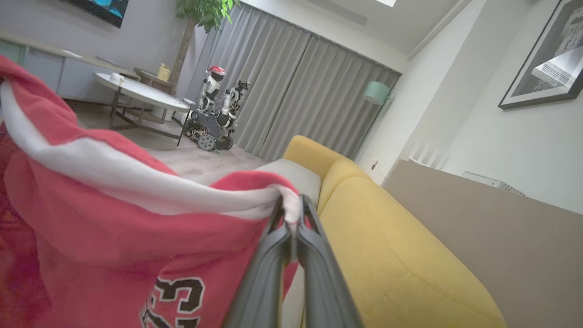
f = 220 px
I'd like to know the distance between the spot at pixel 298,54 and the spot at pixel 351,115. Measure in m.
They're about 1.22 metres apart.
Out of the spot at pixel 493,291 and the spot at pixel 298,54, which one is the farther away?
That would be the spot at pixel 298,54.
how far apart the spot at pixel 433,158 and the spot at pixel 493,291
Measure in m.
1.21 metres or so.
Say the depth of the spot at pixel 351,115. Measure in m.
It's about 3.39 metres away.
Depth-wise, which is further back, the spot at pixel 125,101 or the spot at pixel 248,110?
the spot at pixel 248,110
